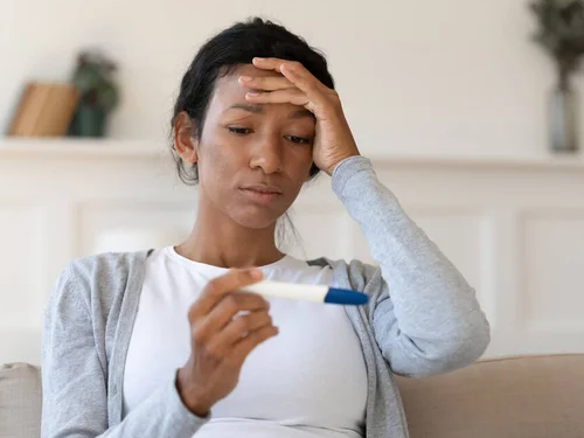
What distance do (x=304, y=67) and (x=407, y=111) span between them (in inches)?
72.3

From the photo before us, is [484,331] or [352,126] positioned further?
[352,126]

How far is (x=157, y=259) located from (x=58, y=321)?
20cm

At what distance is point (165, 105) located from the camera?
3063mm

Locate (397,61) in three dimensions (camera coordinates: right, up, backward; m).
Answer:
(0.36, 0.54, -3.22)

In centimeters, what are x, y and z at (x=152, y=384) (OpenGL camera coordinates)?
(-19, -23, -128)

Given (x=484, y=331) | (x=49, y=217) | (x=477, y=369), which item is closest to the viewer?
(x=484, y=331)

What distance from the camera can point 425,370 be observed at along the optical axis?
1.33 meters

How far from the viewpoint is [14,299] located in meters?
2.99

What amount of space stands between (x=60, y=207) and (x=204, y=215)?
1610mm

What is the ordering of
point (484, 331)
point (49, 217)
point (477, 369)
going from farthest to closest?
point (49, 217) → point (477, 369) → point (484, 331)

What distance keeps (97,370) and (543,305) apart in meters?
2.32

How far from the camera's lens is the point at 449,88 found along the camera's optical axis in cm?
326

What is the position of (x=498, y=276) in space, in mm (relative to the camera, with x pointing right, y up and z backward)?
(707, -196, -3251)

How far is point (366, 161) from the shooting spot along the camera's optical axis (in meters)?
1.40

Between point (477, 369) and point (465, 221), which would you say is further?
point (465, 221)

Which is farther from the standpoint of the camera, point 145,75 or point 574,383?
point 145,75

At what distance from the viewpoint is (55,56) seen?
9.96 ft

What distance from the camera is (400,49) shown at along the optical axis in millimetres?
3221

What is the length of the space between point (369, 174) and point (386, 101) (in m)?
1.90

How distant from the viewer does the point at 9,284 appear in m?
2.99

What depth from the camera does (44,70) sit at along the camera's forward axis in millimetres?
3027

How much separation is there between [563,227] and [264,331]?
2.53 m
